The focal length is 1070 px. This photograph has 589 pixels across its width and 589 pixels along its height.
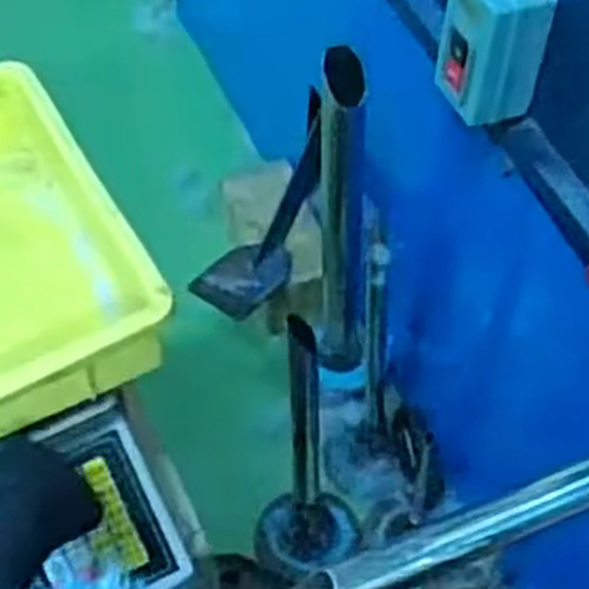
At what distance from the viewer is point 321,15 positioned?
1.374 metres

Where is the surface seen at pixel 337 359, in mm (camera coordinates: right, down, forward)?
(47, 71, 1162)

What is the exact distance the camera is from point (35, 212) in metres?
0.711

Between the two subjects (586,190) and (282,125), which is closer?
(586,190)

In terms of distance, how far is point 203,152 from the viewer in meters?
1.467

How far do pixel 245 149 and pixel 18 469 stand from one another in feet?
3.024

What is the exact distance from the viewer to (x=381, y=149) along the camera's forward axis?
111.6cm

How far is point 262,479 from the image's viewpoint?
4.151 feet

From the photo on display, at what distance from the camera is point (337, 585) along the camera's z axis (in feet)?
1.284

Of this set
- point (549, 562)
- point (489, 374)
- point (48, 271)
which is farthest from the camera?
point (489, 374)

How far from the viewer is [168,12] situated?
1.641 metres

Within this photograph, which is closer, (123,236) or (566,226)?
(123,236)

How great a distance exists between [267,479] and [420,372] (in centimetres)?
24.9

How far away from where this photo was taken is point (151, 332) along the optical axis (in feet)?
1.951

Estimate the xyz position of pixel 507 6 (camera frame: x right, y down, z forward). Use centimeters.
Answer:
(13.9, -18.8, 69.7)

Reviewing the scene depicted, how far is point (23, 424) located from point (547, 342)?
609 mm

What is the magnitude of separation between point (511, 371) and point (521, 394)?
26mm

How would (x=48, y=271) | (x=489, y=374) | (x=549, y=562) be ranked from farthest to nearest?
1. (x=489, y=374)
2. (x=549, y=562)
3. (x=48, y=271)

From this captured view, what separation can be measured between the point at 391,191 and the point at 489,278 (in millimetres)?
140

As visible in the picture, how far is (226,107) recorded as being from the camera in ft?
4.956

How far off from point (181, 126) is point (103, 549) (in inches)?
38.09

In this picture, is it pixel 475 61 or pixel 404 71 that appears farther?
pixel 404 71

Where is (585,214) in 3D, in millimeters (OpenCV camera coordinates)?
(202, -55, 734)
